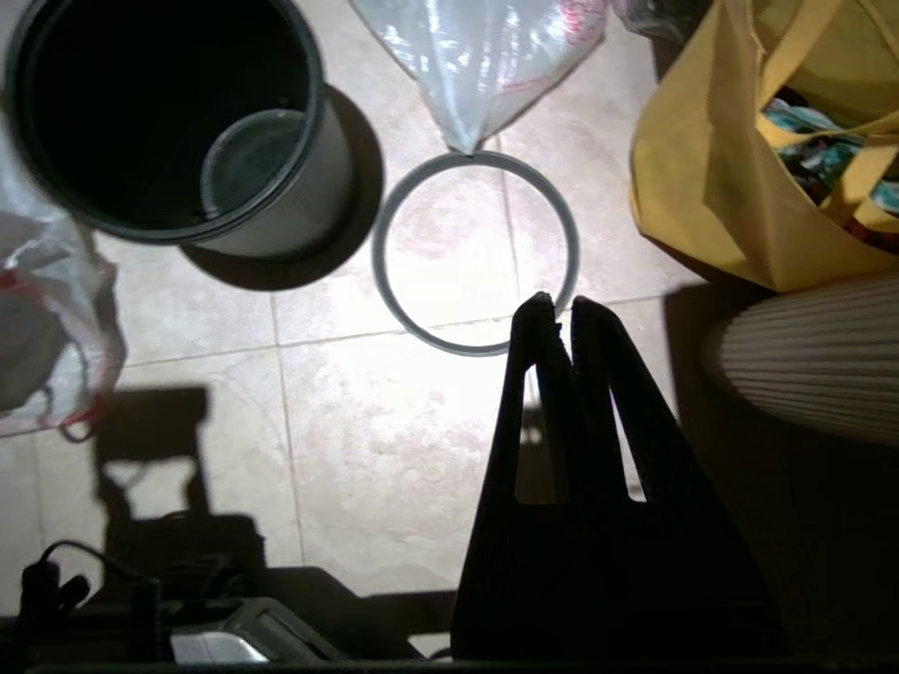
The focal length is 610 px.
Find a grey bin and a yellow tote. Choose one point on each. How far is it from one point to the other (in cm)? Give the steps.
Grey bin: pixel (106, 95), depth ~ 61.8 cm
Yellow tote: pixel (714, 159), depth ~ 58.7 cm
Offset across the image ~ 62.3 cm
Depth offset = 61.8 - 58.7 = 3.1 cm
Straight-line distance = sqrt(offset across the image**2 + depth offset**2) = sqrt(62.3**2 + 3.1**2) = 62.4 cm
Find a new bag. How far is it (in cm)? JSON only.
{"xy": [480, 65], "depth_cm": 70.2}
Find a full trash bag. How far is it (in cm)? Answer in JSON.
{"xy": [5, 329], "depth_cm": 70.6}
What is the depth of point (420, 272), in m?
0.740
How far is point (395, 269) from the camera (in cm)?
73.9
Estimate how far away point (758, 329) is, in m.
0.582
